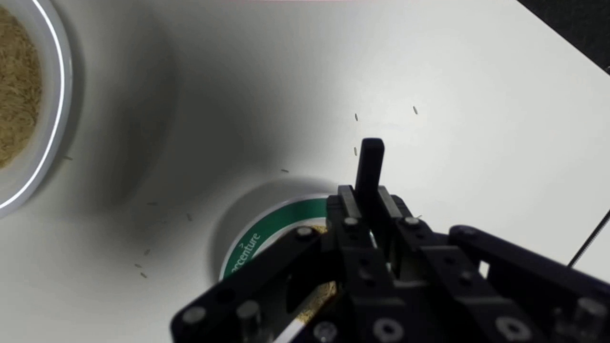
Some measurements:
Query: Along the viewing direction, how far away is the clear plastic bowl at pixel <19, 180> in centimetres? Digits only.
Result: 25.3
